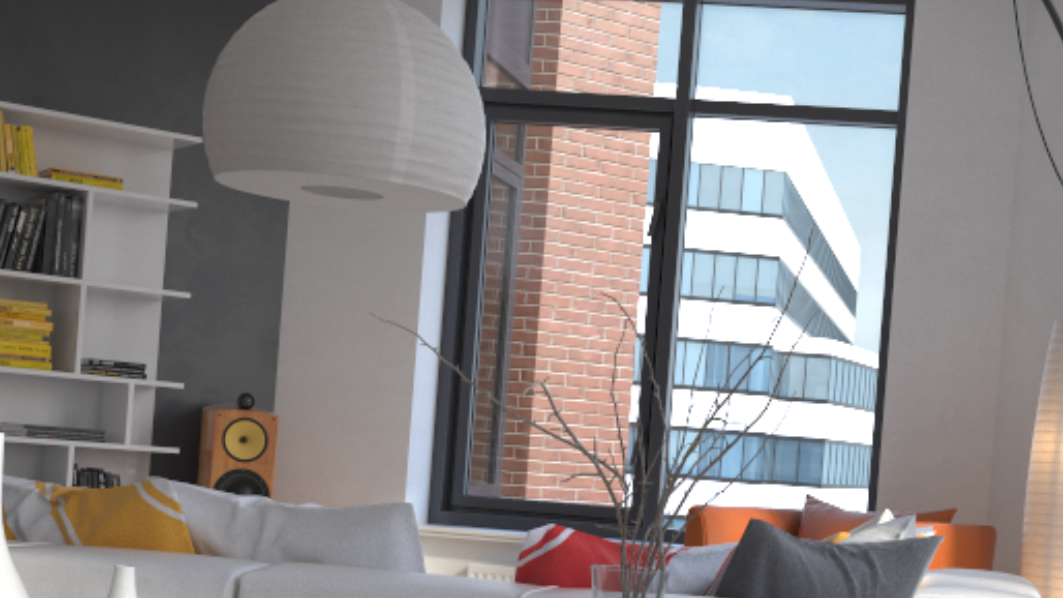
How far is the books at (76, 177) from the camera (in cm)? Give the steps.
Opposite edges: (41, 171), (124, 185)
True size ≈ 31.9 cm
Size in pixels = sqrt((124 - 41)^2 + (185 - 171)^2) = 84 px
Focal length ≈ 1830 px
Depth = focal length * true size / size in pixels = 1830 * 31.9 / 84 = 695.0 cm
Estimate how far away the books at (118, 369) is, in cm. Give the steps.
Opposite edges: (81, 365), (146, 371)
True size ≈ 25.0 cm
Size in pixels = sqrt((146 - 81)^2 + (371 - 365)^2) = 65 px
Depth = focal length * true size / size in pixels = 1830 * 25.0 / 65 = 703.8 cm
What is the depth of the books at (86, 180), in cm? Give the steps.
Opposite edges: (40, 171), (123, 185)
True size ≈ 32.0 cm
Size in pixels = sqrt((123 - 40)^2 + (185 - 171)^2) = 84 px
Depth = focal length * true size / size in pixels = 1830 * 32.0 / 84 = 697.1 cm
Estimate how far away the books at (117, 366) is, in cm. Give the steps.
Opposite edges: (81, 364), (146, 371)
True size ≈ 25.0 cm
Size in pixels = sqrt((146 - 81)^2 + (371 - 364)^2) = 65 px
Depth = focal length * true size / size in pixels = 1830 * 25.0 / 65 = 703.8 cm
